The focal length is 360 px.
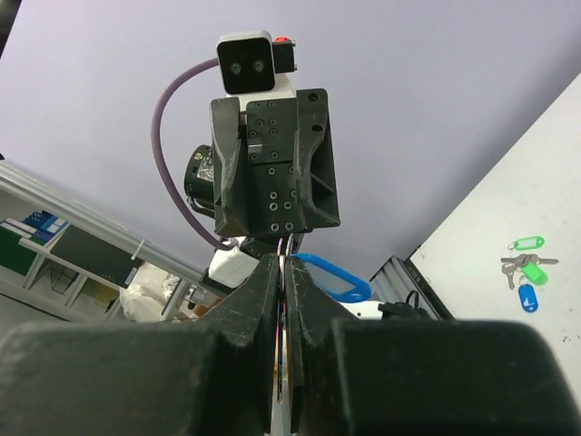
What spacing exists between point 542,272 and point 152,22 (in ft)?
2.572

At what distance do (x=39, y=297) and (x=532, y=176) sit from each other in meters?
3.216

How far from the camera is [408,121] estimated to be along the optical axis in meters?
0.752

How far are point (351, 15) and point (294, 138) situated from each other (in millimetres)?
539

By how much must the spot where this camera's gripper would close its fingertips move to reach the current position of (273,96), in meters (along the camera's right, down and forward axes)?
(-0.009, -0.116, 0.139)

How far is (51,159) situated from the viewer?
726mm

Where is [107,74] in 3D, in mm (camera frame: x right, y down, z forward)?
(-341, -268, 666)

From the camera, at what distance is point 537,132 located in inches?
28.07

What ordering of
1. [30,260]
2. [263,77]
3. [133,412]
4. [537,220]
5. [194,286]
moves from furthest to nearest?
[30,260] → [194,286] → [537,220] → [263,77] → [133,412]

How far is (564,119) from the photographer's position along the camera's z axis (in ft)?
2.208

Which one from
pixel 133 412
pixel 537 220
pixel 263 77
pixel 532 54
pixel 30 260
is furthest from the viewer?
pixel 30 260

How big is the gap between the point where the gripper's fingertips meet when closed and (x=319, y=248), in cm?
72.6

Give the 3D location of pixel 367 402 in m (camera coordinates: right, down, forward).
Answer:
(0.007, 0.017, 0.031)

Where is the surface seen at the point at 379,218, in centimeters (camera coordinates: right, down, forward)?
(21.6, 0.4, 84.7)

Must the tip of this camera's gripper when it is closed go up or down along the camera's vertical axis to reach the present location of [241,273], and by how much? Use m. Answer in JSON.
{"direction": "down", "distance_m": 0.059}

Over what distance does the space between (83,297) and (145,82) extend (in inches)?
108.46

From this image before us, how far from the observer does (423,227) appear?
86.8 centimetres

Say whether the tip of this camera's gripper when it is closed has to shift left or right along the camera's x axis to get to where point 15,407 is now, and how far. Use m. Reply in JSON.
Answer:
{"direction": "left", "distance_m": 0.019}

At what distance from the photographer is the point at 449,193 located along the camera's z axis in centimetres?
83.3

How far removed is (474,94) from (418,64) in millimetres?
143

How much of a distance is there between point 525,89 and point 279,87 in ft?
2.292

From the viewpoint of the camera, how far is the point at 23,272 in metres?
2.594

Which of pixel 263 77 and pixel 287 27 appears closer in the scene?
pixel 263 77

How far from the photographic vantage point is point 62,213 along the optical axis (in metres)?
0.753

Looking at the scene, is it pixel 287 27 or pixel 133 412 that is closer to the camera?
pixel 133 412

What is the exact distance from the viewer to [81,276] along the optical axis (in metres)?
2.782

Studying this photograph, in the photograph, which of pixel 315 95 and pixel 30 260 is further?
pixel 30 260
